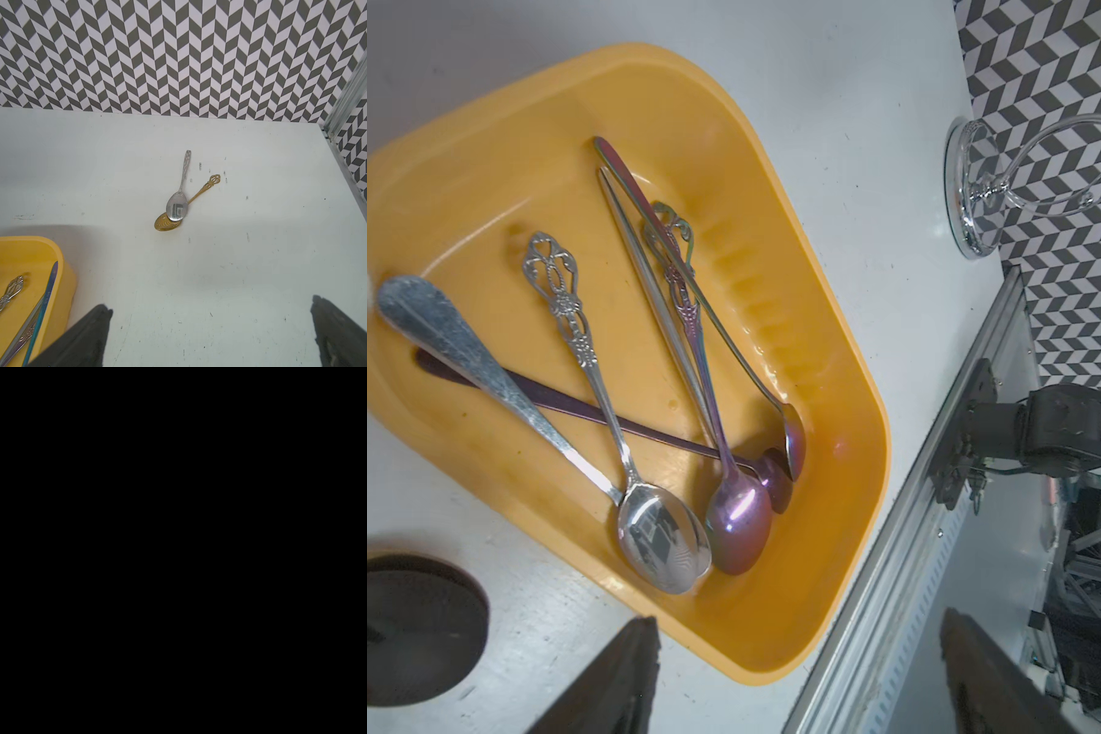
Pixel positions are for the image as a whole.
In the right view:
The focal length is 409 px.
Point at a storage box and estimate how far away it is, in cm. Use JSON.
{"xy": [367, 210], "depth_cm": 10.5}
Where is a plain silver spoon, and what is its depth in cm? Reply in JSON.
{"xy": [514, 395], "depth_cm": 17.0}
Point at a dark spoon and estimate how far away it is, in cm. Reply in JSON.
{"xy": [386, 629], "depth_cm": 14.1}
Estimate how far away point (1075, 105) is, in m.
0.499
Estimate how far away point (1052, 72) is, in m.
0.496
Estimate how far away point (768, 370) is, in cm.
28.3
